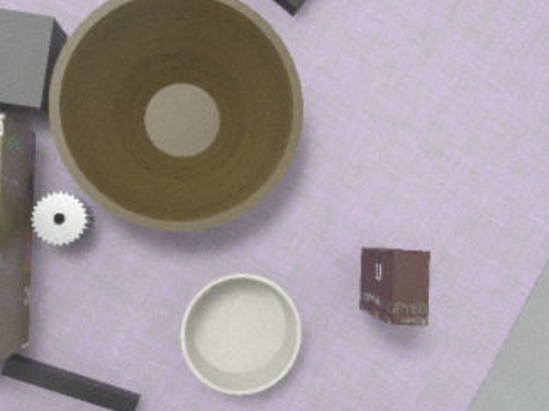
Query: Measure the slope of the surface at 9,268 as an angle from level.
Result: About 90°
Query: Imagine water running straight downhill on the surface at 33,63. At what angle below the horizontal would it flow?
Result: About 0°
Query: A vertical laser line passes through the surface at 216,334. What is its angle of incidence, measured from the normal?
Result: About 0°
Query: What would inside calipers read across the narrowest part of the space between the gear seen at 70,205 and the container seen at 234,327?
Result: About 61 millimeters
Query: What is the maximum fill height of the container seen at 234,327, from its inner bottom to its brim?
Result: About 28 millimeters
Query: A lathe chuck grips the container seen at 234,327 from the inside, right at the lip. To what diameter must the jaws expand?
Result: About 53 millimeters
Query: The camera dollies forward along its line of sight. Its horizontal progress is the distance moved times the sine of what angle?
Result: About 6°
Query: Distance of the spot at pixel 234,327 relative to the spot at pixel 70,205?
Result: About 101 millimeters
